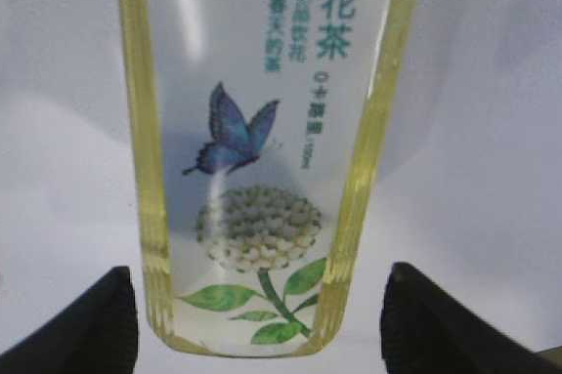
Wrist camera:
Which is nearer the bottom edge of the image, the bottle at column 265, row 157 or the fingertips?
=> the fingertips
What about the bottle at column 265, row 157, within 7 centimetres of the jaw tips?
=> yes
